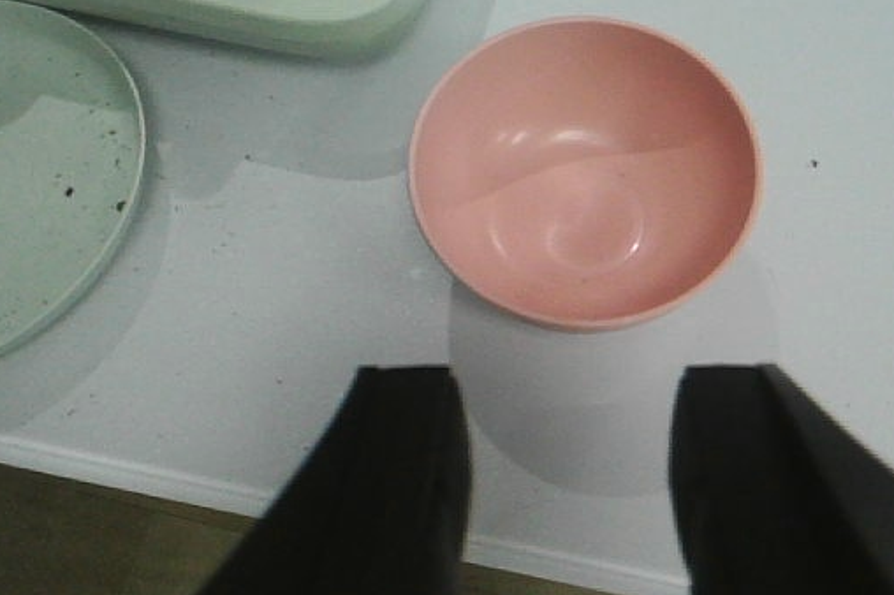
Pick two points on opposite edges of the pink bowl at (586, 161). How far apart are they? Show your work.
Real size ≈ 12.9 cm
Edge pixels: (468, 285), (697, 56)
Apparent size = √((697 - 468)² + (285 - 56)²) = 324 px
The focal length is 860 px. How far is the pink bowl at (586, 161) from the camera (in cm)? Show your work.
Distance from the camera = focal length × real size / apparent size = 860 × 12.9 / 324 = 34.2 cm
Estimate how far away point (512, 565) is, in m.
0.308
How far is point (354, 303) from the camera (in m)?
0.352
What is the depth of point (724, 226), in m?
0.335
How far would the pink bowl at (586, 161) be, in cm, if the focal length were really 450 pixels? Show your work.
Distance from the camera = focal length × real size / apparent size = 450 × 12.9 / 324 = 17.9 cm
